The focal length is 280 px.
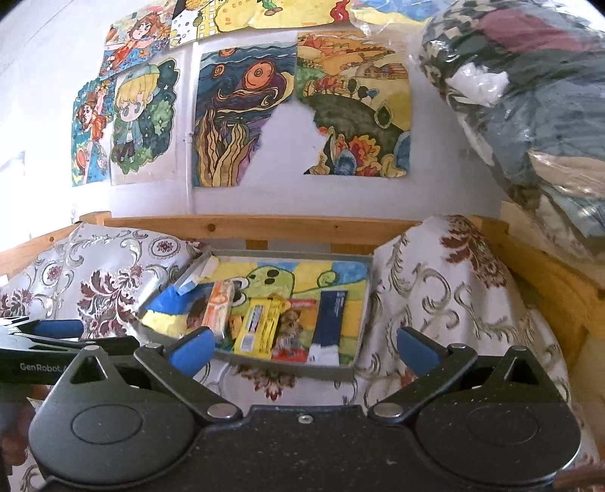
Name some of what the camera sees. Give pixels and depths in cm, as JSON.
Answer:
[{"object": "red-edged wrapper", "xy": [295, 333], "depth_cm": 38.2}]

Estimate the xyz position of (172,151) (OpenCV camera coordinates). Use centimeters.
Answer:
(-35.2, -28.8, 64.9)

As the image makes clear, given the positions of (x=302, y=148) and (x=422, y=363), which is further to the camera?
(x=302, y=148)

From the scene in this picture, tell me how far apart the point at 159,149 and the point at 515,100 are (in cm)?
78.9

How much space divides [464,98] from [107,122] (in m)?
0.945

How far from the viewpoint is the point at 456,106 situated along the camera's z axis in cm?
38.5

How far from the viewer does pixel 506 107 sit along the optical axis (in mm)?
265

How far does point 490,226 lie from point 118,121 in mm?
1033

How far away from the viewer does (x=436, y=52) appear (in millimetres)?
308

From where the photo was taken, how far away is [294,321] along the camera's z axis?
40.0 cm

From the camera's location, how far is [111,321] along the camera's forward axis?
412 mm

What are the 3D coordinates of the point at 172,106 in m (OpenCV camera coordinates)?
(-0.356, -0.412, 0.611)

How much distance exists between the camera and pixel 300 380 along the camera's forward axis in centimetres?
33.2

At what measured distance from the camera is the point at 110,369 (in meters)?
0.062

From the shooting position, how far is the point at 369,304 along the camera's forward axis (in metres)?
0.422

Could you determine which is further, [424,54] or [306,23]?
[306,23]

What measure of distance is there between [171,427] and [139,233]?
0.631m

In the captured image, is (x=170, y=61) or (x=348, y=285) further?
(x=170, y=61)
